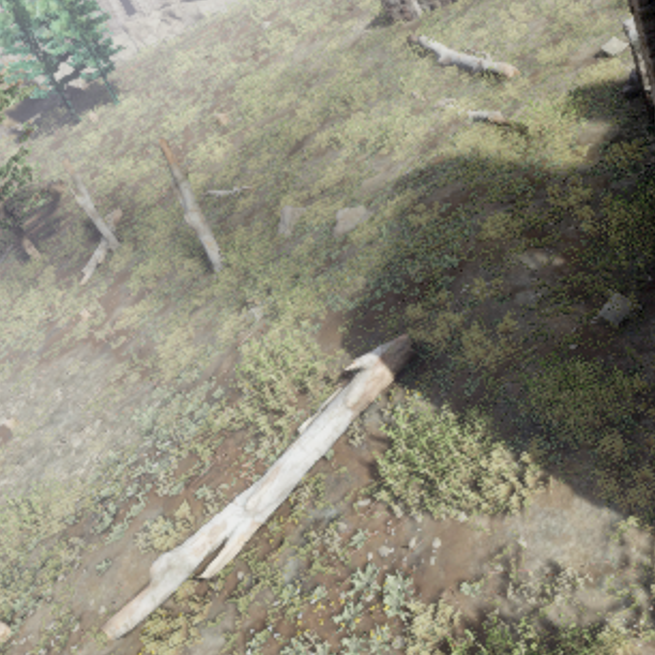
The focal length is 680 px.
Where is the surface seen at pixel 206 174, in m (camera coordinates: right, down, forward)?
(-4.24, -5.56, 24.36)

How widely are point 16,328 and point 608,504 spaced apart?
64.2ft

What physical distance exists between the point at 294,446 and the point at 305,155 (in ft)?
40.8

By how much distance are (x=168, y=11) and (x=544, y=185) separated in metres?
49.2

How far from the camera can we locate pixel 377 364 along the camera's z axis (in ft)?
36.4

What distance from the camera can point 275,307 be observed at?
14.5 m

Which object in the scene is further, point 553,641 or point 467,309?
point 467,309

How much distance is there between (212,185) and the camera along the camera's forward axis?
76.8 ft

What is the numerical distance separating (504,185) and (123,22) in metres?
53.8

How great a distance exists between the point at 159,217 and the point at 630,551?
1838 cm

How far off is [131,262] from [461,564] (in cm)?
1628

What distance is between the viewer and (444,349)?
439 inches

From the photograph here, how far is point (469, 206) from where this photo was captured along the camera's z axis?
13453 millimetres

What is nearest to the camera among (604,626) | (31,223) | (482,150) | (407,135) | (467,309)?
(604,626)

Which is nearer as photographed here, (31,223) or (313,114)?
(313,114)

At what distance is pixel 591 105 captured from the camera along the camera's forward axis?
14336 mm

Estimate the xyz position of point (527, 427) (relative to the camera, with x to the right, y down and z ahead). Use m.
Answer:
(2.78, 1.29, 9.61)

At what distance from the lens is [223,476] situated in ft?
38.0

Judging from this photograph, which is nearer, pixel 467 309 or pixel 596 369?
pixel 596 369

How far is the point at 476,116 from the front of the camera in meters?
16.5

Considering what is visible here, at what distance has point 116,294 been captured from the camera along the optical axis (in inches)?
835

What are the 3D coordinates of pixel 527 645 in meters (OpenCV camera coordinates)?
(2.16, 3.24, 7.86)

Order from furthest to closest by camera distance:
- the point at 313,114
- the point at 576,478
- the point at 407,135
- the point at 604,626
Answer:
1. the point at 313,114
2. the point at 407,135
3. the point at 576,478
4. the point at 604,626
